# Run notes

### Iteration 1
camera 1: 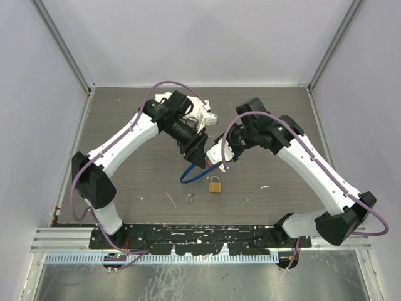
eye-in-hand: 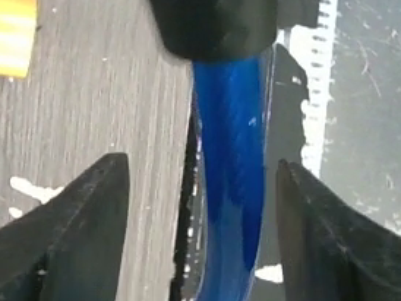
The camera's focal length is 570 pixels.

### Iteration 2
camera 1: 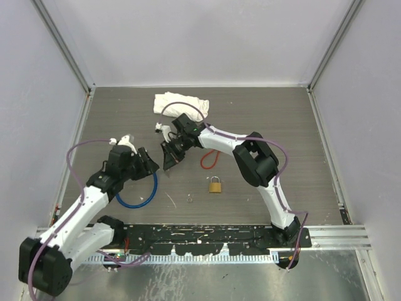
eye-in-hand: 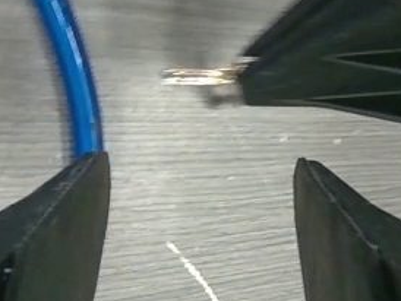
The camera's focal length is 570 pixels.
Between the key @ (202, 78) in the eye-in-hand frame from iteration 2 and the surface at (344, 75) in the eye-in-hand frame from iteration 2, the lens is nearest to the surface at (344, 75) in the eye-in-hand frame from iteration 2.
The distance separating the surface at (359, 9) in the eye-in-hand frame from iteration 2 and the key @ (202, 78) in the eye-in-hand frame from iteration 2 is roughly 102 millimetres.
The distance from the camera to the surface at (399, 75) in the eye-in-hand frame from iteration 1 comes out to 535 millimetres.
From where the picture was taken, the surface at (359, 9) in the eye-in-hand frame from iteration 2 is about 155 millimetres away.
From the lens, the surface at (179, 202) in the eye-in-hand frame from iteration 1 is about 416 millimetres away.
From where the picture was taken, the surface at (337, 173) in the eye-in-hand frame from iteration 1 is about 501 millimetres away.
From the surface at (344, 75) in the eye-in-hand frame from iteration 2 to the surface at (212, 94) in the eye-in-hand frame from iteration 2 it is 86 millimetres.
